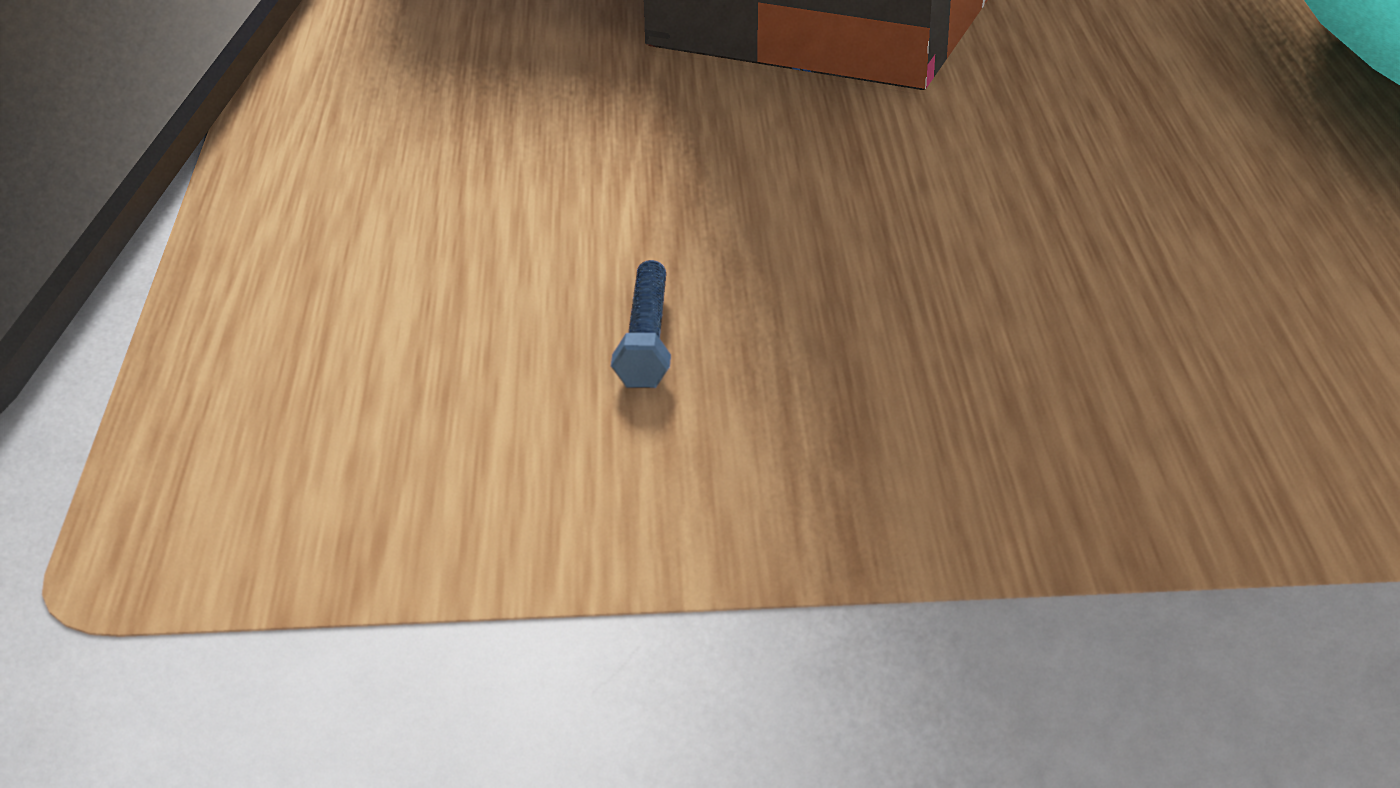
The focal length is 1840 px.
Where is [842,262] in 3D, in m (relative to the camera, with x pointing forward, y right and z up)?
(0.310, 0.024, 0.022)

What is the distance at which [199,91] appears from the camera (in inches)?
13.62

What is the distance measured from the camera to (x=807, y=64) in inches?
14.51

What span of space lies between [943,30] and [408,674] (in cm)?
19.1

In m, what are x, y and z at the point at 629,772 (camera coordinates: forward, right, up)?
(0.216, -0.008, -0.044)

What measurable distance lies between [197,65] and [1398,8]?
234 millimetres

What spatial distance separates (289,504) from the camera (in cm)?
25.8

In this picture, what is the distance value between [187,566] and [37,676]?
2.5 cm

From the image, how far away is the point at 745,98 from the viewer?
36.1 cm

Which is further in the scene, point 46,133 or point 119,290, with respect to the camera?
point 46,133

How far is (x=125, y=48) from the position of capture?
360 mm

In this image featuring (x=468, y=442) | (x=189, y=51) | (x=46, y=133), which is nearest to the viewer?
(x=468, y=442)

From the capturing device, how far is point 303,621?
0.24 m

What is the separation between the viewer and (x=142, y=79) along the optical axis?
349 mm

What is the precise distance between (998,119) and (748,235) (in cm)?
6.5

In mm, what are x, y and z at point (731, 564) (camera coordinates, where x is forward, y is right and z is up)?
(246, 4, -23)

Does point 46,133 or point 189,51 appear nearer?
point 46,133

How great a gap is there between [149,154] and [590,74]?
9.1cm

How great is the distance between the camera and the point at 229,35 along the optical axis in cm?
36.5

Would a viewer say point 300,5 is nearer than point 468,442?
No

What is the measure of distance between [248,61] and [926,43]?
0.13 metres

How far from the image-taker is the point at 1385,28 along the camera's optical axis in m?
0.35

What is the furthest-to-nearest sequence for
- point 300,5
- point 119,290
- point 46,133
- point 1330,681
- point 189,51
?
point 300,5 → point 189,51 → point 46,133 → point 119,290 → point 1330,681
